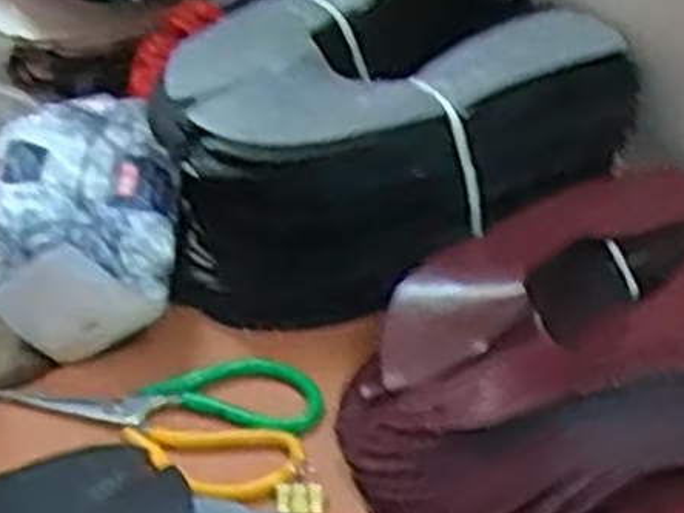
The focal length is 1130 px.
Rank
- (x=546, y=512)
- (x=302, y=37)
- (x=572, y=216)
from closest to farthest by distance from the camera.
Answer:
(x=546, y=512) → (x=572, y=216) → (x=302, y=37)

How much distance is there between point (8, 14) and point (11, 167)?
0.181 m

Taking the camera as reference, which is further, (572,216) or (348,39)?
(348,39)

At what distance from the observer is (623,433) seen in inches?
21.16

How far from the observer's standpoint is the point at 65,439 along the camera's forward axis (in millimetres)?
690

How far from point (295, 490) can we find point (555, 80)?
29.7 centimetres

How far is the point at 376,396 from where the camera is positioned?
0.646 metres

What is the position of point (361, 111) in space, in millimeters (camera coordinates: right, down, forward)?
(14, -85, 688)

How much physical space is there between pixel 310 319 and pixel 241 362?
5.4 cm

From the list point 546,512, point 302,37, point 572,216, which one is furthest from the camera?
point 302,37

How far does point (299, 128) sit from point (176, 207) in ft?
0.343

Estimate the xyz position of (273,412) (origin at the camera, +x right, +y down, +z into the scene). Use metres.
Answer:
(-0.041, 0.097, 0.709)

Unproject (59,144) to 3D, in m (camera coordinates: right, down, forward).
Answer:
(-0.169, -0.067, 0.743)

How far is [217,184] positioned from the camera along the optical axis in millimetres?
686

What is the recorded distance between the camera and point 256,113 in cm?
70.1

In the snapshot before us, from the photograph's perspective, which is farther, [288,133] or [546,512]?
[288,133]

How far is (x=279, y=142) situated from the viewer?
26.73 inches

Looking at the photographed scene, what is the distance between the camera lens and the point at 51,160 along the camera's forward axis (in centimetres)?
73.1

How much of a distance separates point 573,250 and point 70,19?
38.7 centimetres

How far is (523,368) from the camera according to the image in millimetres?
598

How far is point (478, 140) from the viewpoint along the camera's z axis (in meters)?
0.698

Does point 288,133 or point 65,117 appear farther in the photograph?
point 65,117

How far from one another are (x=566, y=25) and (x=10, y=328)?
392mm
